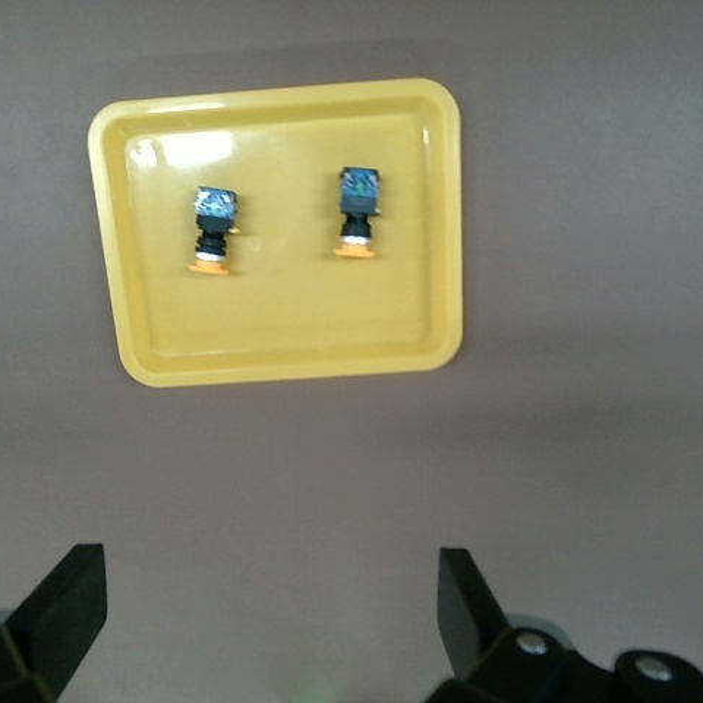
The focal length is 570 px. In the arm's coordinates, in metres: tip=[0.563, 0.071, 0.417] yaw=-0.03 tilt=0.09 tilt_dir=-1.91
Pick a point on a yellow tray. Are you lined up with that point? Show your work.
Yellow tray: pixel (300, 311)
Going straight down, the gripper lands at: (312, 328)
Error right in the image ≈ -0.012 m
Error up in the image ≈ 0.019 m
Image right, in the arm's axes = (cos(yaw), sin(yaw)) = (cos(-0.03), sin(-0.03)) = (1.000, -0.030)
Image up, in the arm's axes = (-sin(yaw), cos(yaw)) = (0.030, 1.000)
Move = error right · image right + error up · image up = -0.012 · (1.000, -0.030) + 0.019 · (0.030, 1.000) = (-0.011, 0.019) m
Target = tip + move = (0.563, 0.071) + (-0.011, 0.019) = (0.552, 0.090) m
Distance to move = √((-0.011)² + 0.019²) = 0.022 m
Lined up (within 0.02 m)? 0.022 ≥ 0.02, so no
